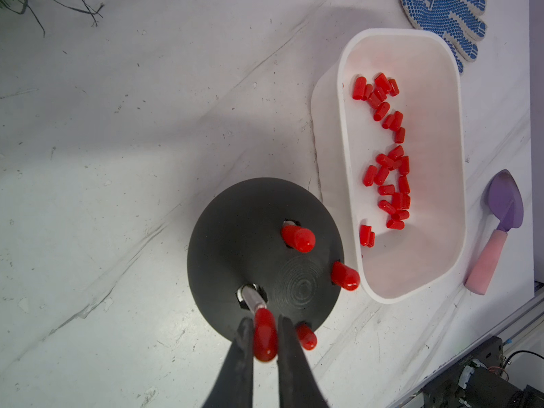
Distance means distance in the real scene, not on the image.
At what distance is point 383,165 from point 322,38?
15.7 cm

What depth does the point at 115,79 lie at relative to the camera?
18.7 cm

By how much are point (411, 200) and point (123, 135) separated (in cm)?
34.5

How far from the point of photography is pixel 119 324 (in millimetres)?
202

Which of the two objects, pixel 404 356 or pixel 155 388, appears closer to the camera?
pixel 155 388

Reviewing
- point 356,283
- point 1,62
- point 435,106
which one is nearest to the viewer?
point 356,283

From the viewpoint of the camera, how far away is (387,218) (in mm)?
309

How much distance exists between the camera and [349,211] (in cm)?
21.0

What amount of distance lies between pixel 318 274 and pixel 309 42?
23.6 centimetres

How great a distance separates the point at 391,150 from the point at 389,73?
0.286ft

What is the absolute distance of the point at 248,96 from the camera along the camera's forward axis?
23.0 cm

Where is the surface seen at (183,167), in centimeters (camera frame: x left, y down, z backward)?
(8.3, -3.2, -21.2)

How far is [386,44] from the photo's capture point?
22.9cm

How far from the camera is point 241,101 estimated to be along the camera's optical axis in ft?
0.75

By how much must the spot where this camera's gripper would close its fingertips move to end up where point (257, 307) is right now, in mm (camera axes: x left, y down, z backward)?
(6, -2, -16)

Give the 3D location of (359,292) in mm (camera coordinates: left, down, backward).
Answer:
(-115, 109, -305)

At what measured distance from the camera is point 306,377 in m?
0.07

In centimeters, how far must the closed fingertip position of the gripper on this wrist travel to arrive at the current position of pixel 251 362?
2.2

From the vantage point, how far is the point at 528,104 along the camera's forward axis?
16.95 inches

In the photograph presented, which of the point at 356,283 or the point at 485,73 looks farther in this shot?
the point at 485,73

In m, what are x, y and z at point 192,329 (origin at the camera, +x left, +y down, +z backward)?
(0.078, 0.116, -0.227)

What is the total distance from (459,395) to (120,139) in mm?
580

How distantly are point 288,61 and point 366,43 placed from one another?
77 millimetres

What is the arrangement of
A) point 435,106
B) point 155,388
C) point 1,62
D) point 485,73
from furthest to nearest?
point 485,73, point 435,106, point 155,388, point 1,62

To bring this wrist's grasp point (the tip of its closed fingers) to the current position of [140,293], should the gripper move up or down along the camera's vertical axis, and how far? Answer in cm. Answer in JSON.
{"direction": "down", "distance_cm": 2.7}

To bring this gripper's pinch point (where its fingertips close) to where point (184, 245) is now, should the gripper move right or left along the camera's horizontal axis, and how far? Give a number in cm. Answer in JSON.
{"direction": "left", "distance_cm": 8.2}

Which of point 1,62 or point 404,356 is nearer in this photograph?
point 1,62
